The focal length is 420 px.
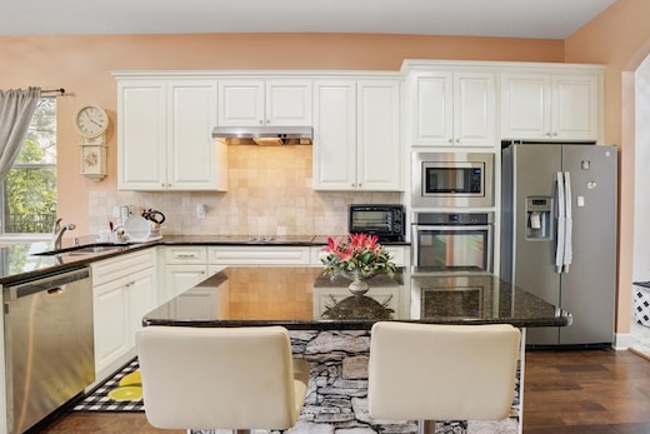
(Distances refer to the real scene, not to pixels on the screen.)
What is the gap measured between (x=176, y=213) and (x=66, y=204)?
113 cm

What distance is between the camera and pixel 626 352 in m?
3.43

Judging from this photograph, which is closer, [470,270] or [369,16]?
[470,270]

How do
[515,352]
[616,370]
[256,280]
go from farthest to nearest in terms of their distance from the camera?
[616,370] → [256,280] → [515,352]

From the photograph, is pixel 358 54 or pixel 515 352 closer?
pixel 515 352

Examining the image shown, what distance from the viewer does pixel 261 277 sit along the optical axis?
2.20 m

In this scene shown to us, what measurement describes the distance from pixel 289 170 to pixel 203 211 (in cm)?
97

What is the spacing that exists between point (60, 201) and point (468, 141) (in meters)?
4.09

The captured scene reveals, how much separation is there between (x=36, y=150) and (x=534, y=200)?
193 inches

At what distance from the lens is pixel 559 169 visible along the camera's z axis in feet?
11.2

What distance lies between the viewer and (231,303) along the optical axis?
1675mm

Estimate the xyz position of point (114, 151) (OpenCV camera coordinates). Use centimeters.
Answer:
(-213, -66, 440)

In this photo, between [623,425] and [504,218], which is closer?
[623,425]

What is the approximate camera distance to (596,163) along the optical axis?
3.40m

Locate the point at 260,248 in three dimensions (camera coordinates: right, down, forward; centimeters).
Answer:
(-56, 27, 375)

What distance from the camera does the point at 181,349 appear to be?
49.9 inches

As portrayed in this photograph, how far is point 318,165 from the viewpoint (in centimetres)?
397

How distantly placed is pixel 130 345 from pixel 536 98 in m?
3.98

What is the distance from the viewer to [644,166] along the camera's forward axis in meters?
4.07

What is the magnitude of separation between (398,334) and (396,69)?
356 cm

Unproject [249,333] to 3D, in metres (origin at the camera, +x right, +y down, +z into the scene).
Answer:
(-0.22, 0.34, 1.25)

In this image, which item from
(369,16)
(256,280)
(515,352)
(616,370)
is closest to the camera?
(515,352)

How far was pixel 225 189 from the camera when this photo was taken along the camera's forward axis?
4283mm
